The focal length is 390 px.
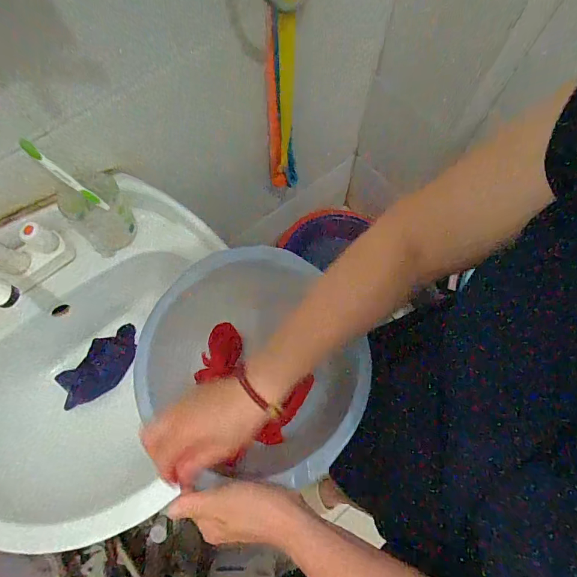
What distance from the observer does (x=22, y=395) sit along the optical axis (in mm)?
617

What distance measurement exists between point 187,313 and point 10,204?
0.33 metres

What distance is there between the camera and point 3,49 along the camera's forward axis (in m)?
0.46

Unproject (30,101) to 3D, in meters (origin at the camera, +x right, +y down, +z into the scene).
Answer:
(-0.336, -0.244, 0.507)

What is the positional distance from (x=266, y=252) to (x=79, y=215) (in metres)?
0.31

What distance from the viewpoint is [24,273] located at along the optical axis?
0.57 meters

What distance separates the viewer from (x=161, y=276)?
678 millimetres

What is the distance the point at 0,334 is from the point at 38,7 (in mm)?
449

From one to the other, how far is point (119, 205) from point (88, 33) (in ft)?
0.74

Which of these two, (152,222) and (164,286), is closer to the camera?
(152,222)

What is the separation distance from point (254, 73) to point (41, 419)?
69.0 centimetres

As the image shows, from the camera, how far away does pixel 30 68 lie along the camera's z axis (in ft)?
1.62

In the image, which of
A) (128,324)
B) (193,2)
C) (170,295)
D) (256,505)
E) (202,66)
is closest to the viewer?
(256,505)

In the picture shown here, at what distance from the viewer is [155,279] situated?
67.8cm

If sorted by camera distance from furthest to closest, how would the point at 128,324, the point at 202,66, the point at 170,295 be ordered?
the point at 128,324, the point at 202,66, the point at 170,295

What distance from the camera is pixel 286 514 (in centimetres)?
35.3

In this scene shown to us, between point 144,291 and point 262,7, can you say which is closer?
point 262,7

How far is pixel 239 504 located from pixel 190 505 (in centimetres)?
4.8

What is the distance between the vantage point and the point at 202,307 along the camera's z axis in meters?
0.49

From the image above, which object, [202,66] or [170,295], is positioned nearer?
[170,295]

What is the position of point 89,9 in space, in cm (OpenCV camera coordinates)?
(-25.5, -35.9, 50.0)

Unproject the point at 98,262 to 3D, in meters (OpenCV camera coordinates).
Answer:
(-0.301, -0.041, 0.618)

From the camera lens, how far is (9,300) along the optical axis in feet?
1.27
